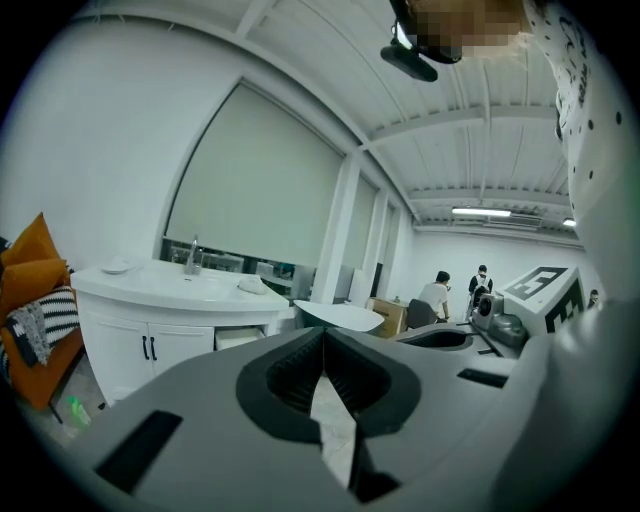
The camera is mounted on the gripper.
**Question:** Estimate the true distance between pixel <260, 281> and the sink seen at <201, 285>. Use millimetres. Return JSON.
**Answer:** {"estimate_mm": 343}

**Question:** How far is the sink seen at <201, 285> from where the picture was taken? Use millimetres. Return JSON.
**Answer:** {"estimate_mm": 708}

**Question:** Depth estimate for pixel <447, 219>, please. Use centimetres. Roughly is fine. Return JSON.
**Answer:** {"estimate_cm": 331}

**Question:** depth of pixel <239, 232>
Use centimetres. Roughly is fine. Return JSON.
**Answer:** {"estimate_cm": 114}

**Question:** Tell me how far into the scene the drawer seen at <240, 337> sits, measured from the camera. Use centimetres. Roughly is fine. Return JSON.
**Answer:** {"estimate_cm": 67}

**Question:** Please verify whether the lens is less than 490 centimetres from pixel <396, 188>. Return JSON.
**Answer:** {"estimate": true}

